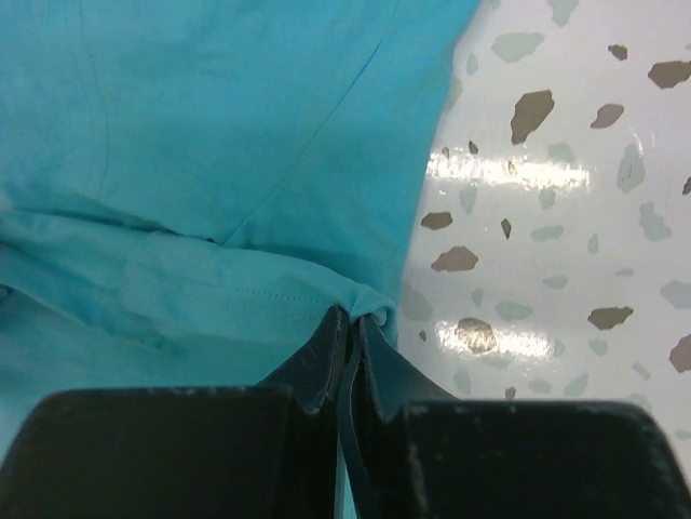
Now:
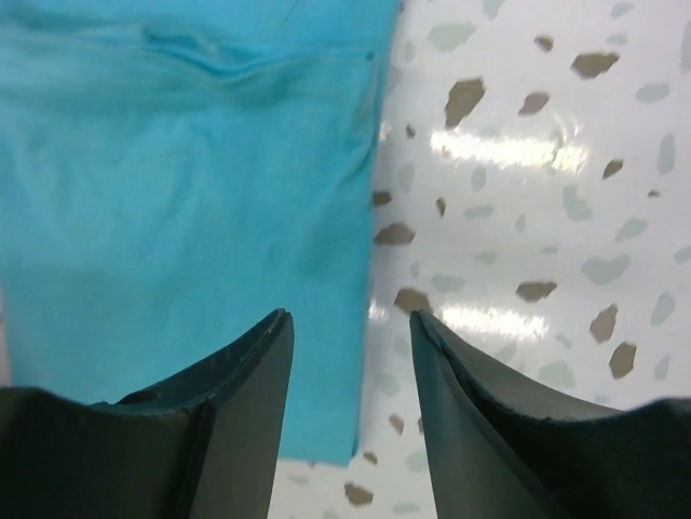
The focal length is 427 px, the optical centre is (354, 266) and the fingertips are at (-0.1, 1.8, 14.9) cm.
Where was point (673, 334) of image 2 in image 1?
out of view
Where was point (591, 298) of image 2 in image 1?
[670, 324]
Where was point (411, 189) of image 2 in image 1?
[474, 210]
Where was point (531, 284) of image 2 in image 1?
[605, 310]
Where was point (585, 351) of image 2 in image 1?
[665, 382]
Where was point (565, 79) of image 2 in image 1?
[641, 89]
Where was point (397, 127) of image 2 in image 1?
[459, 143]
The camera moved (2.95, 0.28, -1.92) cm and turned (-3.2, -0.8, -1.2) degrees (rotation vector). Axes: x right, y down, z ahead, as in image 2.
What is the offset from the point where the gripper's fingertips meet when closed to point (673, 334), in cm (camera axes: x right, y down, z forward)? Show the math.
Same point in image 1: out of view, so can't triangulate
Depth ≈ 21.5 cm
Right of the camera ≈ 16.3 cm
Down from the camera ≈ 3.5 cm
From the fingertips = (right, down, depth) - fingertips = (16.3, 3.5, 21.5) - (-0.1, 1.8, 14.9) = (16.4, 1.7, 6.6) cm
Between the fingers? no
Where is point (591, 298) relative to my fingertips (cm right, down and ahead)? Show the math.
Same point in image 1: (670, 324)
Lens distortion: small
Corrected for the turn = (670, 324) rotated by (3.2, 0.8, 1.2) degrees = (676, 307)
Shift in x = 676 - 591 = 85 px
Pixels from centre = 676 - 354 = 322 px
Depth = (focal length * move right - pixels from centre * move ahead) / shift = (427 * 2.95 - 322 * (-1.92)) / 85 = (1259.65 - (-618.24)) / 85 = 1877.89 / 85 = 22.1 cm
Right of the camera = (x - centre x) * depth / focal length = (591 - 354) * 22.1 / 427 = 12.3 cm
Down from the camera = (y - centre y) * depth / focal length = (298 - 266) * 22.1 / 427 = 1.7 cm
From the fingertips = (right, down, depth) - fingertips = (12.3, 1.7, 22.1) - (-0.1, 1.8, 14.9) = (12.4, -0.1, 7.2) cm
Between the fingers? no
